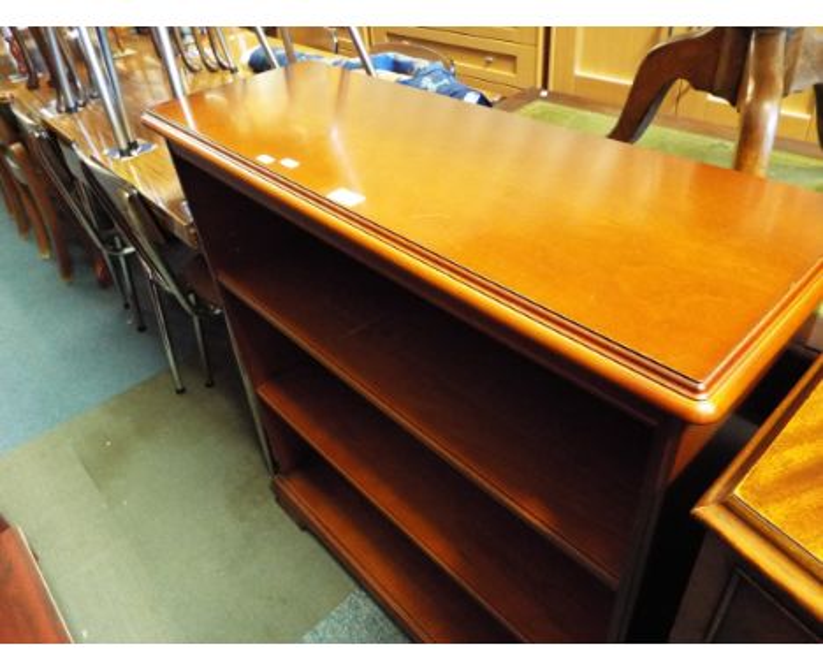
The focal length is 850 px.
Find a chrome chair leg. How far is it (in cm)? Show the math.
Position in the image: (166, 335)
Opposite edges: (150, 278), (180, 393)
Span in the image = √((180 - 150)² + (393 - 278)²) = 119 px
Actual span ≈ 32.9 cm
Distance from the camera = focal length × actual span / span in the image = 850 × 32.9 / 119 = 235.0 cm
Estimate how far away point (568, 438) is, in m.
1.37
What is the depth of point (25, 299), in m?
2.94
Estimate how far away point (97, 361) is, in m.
2.62
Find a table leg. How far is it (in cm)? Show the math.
Position in the image: (760, 101)
Opposite edges: (750, 173), (771, 29)
Span in the image = √((771 - 750)² + (173 - 29)²) = 146 px
Actual span ≈ 24.7 cm
Distance from the camera = focal length × actual span / span in the image = 850 × 24.7 / 146 = 143.8 cm
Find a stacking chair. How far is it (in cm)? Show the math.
Position in the image: (155, 262)
Opposite edges: (81, 155), (213, 382)
Span in the image = √((213 - 81)² + (382 - 155)²) = 263 px
Actual span ≈ 63.1 cm
Distance from the camera = focal length × actual span / span in the image = 850 × 63.1 / 263 = 203.9 cm
